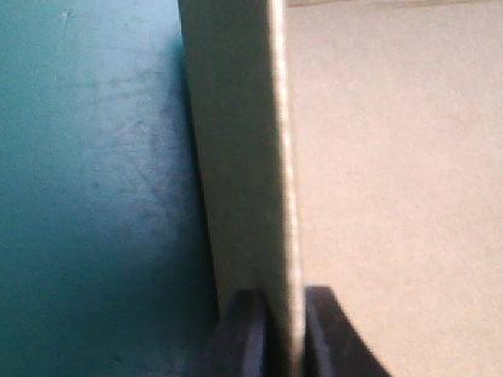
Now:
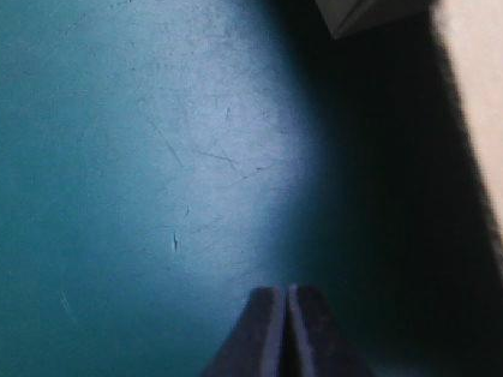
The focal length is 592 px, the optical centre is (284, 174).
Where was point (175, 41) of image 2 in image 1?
out of view
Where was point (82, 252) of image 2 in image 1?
out of view
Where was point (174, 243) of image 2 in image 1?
out of view
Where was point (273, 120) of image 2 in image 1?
out of view
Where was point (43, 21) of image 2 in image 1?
out of view
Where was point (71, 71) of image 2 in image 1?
out of view
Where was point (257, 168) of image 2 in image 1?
out of view
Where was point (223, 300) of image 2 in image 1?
out of view
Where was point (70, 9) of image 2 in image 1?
out of view
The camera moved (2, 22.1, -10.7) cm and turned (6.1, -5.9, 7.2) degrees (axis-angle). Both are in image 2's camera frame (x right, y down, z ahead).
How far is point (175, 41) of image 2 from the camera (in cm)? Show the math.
Same point in image 1: out of view, so can't triangulate
Depth ≈ 29.7 cm
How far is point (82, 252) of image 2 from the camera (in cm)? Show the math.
Same point in image 1: out of view, so can't triangulate
Depth ≈ 27.3 cm
